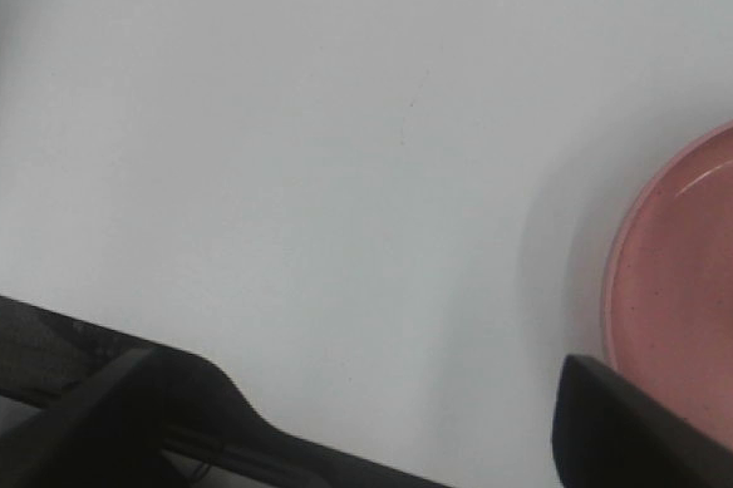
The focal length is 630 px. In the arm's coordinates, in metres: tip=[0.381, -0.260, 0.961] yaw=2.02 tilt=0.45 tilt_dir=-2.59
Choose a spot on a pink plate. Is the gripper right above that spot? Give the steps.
Pink plate: at (684, 276)
Where the gripper would land: (382, 346)
Offset right in the image: about 0.144 m
Offset up in the image: about 0.035 m
Image right, in the arm's axes = (cos(yaw), sin(yaw)) = (cos(2.02), sin(2.02)) = (-0.434, 0.901)
Image up, in the arm's axes = (-sin(yaw), cos(yaw)) = (-0.901, -0.434)
Move = offset right * image right + offset up * image up = 0.144 * (-0.434, 0.901) + 0.035 * (-0.901, -0.434) = (-0.094, 0.115) m
Target = tip + move = (0.381, -0.260) + (-0.094, 0.115) = (0.287, -0.145) m
Distance to move = sqrt((-0.094)^2 + 0.115^2) = 0.149 m
Lined up (within 0.02 m)? 0.149 >= 0.02, so no
